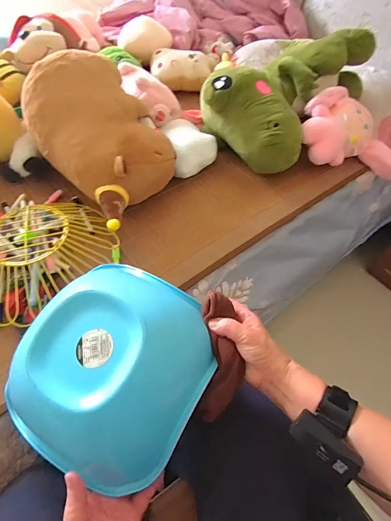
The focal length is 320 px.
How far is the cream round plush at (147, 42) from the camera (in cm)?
96.1
